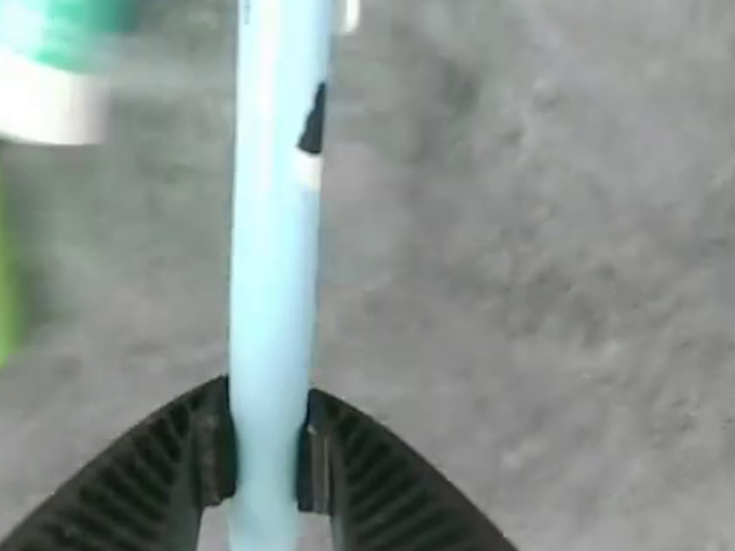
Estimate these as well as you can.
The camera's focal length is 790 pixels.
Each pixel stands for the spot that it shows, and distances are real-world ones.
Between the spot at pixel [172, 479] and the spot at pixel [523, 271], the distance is 8.1 cm.
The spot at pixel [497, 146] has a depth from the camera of 14.5 cm.
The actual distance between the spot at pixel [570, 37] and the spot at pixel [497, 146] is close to 2.2 cm.
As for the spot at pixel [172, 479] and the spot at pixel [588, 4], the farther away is the spot at pixel [588, 4].
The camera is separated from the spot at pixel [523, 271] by 15.5 cm.
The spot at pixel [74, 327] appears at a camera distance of 15.5 cm.
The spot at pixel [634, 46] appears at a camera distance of 13.9 cm.
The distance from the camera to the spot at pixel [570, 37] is 13.8 cm.
